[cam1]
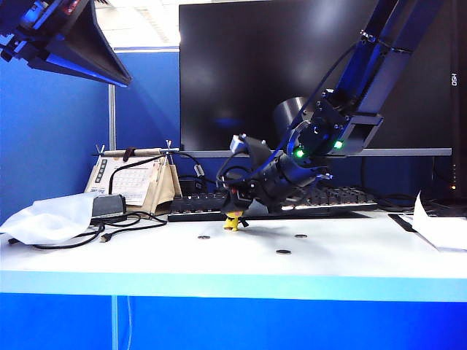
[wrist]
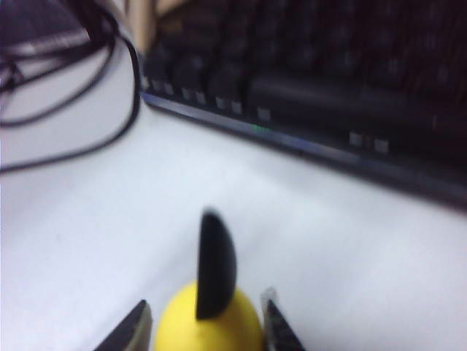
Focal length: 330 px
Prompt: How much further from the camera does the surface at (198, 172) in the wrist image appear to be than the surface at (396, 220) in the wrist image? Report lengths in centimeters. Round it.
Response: The gap is 4cm.

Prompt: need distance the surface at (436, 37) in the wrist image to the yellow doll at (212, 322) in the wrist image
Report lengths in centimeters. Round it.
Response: Around 14cm.

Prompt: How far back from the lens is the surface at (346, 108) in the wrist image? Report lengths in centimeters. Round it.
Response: 13cm or so.

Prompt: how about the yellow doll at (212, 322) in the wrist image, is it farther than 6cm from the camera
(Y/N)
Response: Y

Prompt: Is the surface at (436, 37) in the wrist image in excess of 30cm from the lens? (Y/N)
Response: N

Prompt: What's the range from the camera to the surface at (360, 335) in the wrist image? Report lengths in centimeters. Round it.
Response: 11cm, roughly.

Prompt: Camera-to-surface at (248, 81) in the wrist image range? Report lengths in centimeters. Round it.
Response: The depth is 15cm.

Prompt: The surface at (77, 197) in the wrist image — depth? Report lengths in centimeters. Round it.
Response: 18cm or so.

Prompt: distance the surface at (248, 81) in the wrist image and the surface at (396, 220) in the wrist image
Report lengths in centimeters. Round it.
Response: Roughly 9cm in a straight line.

